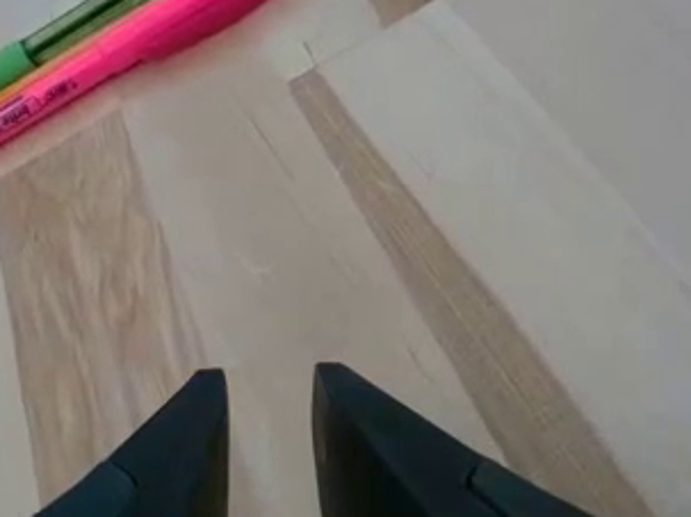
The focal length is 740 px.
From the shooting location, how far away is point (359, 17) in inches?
7.81

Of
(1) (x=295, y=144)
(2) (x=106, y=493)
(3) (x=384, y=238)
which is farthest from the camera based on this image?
(1) (x=295, y=144)

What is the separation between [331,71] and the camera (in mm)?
191

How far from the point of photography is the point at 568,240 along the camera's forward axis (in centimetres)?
15.1

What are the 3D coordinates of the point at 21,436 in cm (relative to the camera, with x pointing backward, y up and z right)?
(-15.9, -4.1, -7.4)

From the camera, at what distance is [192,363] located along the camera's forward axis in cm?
15.8

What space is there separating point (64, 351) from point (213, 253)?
0.04 metres

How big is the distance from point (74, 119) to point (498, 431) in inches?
5.85

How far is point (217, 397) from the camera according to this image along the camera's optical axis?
0.302 feet

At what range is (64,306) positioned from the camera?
6.89 inches

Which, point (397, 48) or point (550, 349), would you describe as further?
point (397, 48)

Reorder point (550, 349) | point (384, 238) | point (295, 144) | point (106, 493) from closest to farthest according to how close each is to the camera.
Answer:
point (106, 493), point (550, 349), point (384, 238), point (295, 144)

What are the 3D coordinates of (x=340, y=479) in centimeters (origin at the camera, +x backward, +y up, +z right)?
(-9.0, -2.7, -0.1)

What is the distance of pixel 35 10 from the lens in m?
0.25

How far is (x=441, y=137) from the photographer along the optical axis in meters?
0.17

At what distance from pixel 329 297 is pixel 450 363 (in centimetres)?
2.9

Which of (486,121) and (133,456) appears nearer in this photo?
(133,456)

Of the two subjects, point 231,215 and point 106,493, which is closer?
point 106,493

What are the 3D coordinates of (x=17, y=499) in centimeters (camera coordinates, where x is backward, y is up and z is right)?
(-15.1, -5.3, -7.2)

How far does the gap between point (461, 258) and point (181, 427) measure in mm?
86

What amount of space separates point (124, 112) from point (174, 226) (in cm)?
4.8

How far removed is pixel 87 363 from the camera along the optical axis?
6.48 inches

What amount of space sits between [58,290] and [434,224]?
9.3 centimetres
